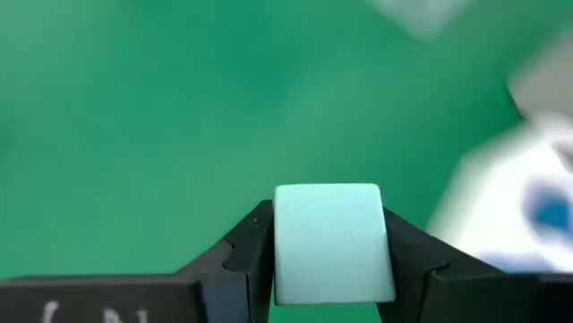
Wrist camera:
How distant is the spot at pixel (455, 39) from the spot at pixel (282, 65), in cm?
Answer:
~20.5 cm
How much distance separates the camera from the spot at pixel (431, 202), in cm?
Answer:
~28.0 cm
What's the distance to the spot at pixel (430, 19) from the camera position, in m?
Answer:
~0.335 m
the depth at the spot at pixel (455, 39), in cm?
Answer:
~33.1 cm
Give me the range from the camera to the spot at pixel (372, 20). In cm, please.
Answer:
~32.7 cm
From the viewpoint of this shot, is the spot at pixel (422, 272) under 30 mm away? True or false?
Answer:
false
